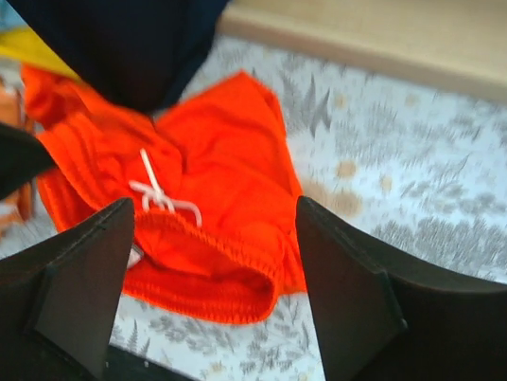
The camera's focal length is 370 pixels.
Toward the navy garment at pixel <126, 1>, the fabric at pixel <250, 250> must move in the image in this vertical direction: up.
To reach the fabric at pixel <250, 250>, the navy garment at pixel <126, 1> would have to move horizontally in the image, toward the right.
